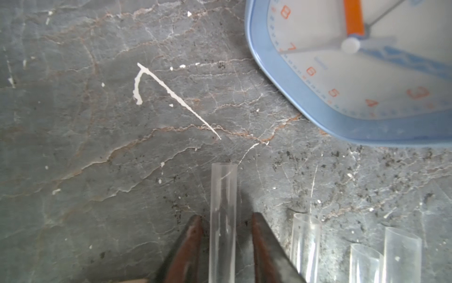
**Depth of the tube near (223, 189) from the viewer? A rough figure will do.**
about 10 cm

